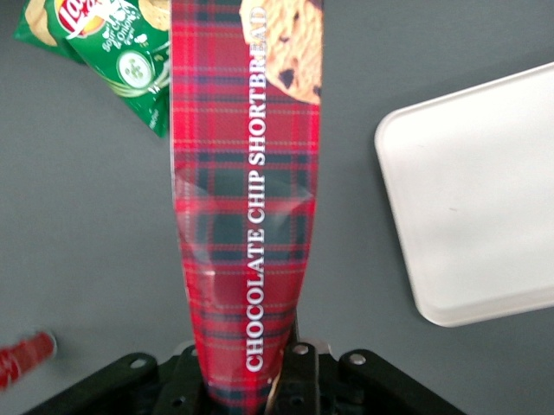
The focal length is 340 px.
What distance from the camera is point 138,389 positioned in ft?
0.34

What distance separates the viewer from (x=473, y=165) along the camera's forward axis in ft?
1.24

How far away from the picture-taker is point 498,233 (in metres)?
0.39

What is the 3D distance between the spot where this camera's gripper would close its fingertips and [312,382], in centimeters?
7.5

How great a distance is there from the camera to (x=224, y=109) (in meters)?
0.07

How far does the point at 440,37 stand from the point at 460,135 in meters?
0.11

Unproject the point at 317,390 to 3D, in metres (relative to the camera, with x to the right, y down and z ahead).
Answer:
(0.010, 0.048, 0.089)

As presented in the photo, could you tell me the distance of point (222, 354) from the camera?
0.264 feet

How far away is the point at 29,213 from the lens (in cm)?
45.5

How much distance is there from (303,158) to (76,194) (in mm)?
461

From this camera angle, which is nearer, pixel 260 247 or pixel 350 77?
pixel 260 247

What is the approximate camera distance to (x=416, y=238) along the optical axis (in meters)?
0.40

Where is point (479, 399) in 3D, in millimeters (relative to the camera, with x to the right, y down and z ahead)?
(251, 235, 419)

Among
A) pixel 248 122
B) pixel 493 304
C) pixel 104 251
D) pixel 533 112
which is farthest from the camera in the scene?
pixel 104 251

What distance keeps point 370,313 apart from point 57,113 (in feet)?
1.56

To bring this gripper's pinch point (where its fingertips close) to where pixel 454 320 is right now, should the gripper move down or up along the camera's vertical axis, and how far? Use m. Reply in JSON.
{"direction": "down", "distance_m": 0.078}

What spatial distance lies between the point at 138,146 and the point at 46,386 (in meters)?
0.38

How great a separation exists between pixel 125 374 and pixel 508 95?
0.43m

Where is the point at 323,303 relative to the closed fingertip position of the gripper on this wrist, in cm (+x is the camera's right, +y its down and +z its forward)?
(6.8, 6.4, 26.1)

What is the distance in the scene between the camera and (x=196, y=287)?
0.08 metres

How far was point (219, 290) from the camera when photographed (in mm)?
76

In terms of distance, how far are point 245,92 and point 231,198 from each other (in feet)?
0.07

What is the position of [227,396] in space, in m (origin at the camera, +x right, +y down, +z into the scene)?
(-0.013, 0.046, 0.084)

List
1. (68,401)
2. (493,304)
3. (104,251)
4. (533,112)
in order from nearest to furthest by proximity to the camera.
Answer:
1. (68,401)
2. (533,112)
3. (493,304)
4. (104,251)

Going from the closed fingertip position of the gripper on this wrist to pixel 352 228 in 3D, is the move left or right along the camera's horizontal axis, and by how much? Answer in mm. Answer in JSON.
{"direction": "right", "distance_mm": 101}

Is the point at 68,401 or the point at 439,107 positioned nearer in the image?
the point at 68,401

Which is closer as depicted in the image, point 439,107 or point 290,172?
point 290,172
